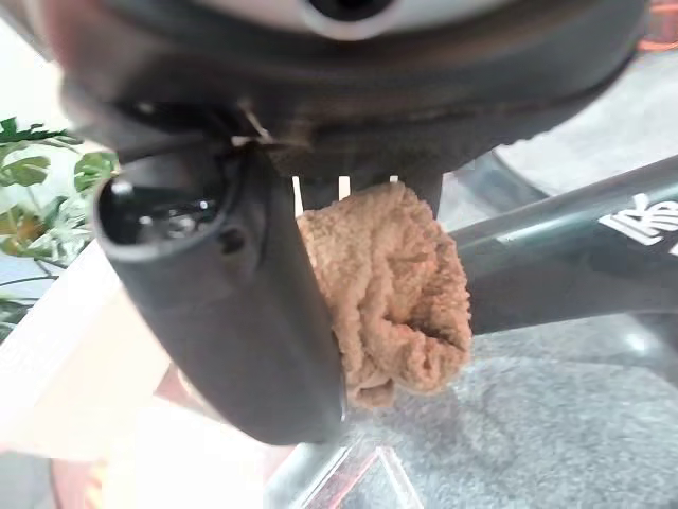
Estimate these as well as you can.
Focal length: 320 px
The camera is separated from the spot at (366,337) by 82 mm.
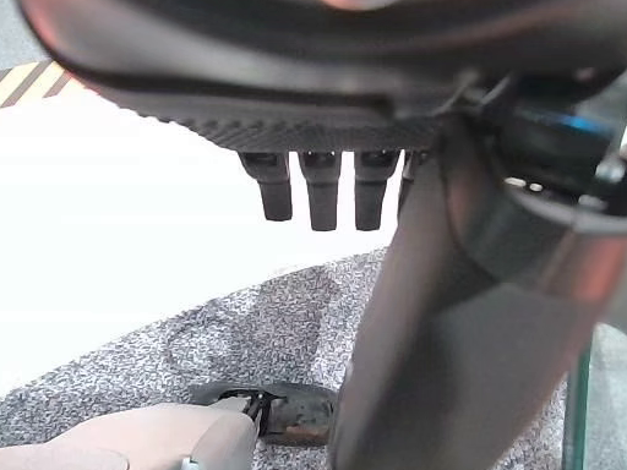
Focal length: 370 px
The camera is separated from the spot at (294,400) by 433 mm.
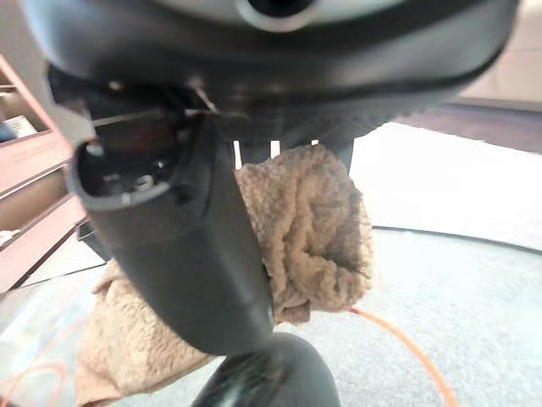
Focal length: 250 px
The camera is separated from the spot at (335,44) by 46 mm.
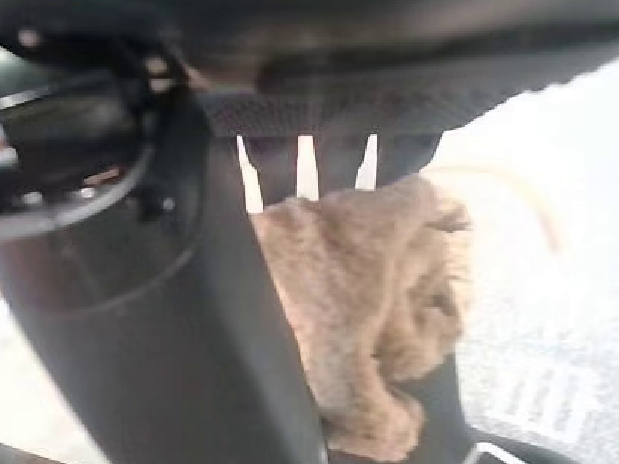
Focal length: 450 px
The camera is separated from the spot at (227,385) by 67 mm.
